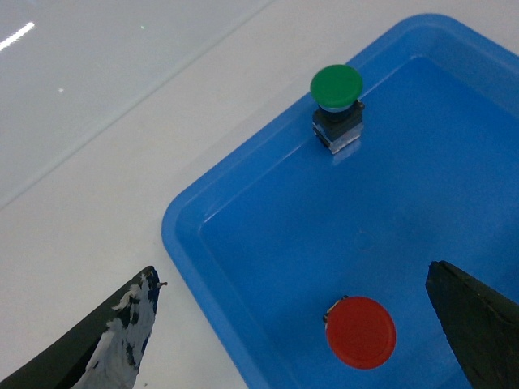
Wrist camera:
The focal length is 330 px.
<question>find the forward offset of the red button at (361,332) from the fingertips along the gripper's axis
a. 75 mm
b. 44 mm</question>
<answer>b</answer>
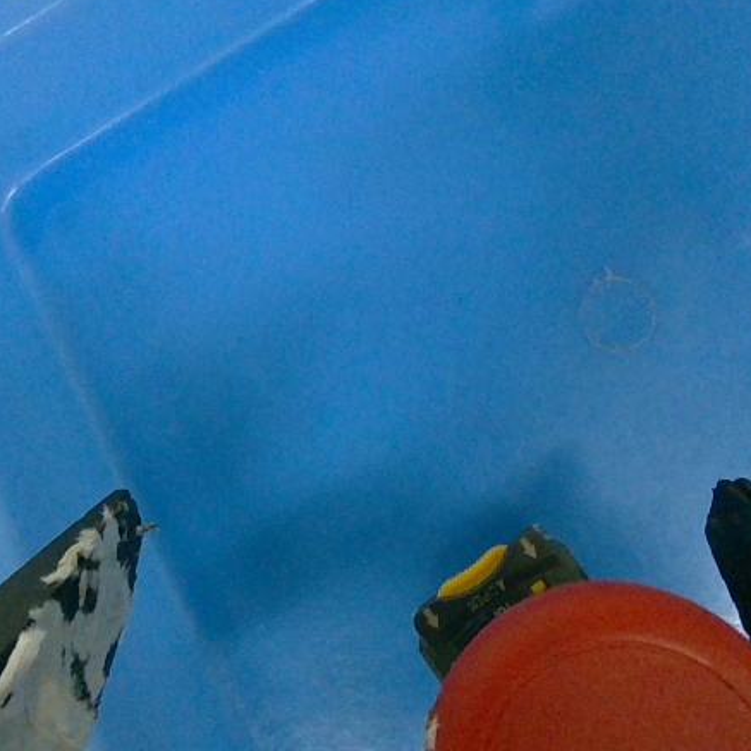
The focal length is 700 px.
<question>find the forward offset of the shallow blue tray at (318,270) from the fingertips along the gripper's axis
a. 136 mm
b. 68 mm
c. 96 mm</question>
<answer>b</answer>
